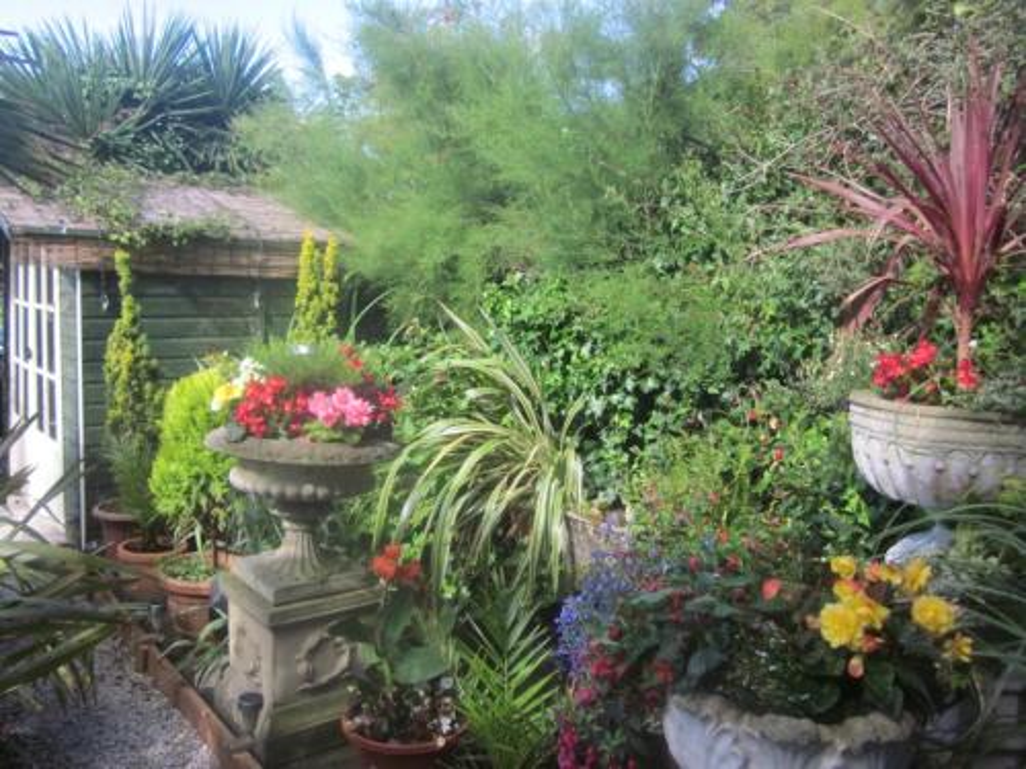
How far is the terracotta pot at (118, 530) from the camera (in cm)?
512.5
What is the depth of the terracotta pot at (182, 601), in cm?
421.9
